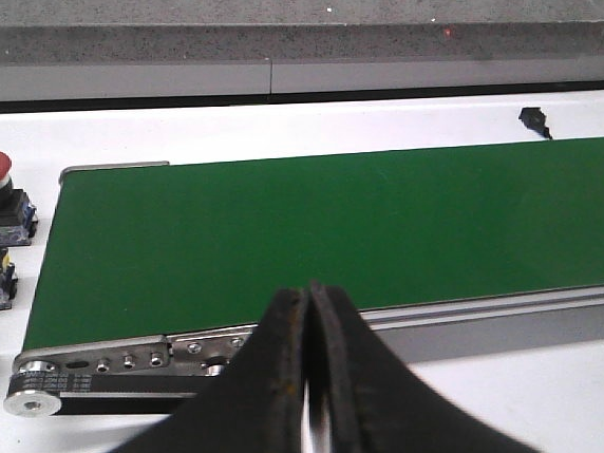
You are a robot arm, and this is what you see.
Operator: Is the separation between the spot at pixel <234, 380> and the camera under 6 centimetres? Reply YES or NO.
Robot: NO.
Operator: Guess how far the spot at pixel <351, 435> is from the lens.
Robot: 6.7 centimetres.
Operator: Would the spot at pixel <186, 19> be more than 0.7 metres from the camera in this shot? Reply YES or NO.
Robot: NO.
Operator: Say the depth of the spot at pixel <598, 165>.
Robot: 42.4 centimetres.
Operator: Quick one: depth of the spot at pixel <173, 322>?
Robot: 30.5 centimetres.
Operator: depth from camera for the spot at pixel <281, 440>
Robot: 6.3 centimetres.
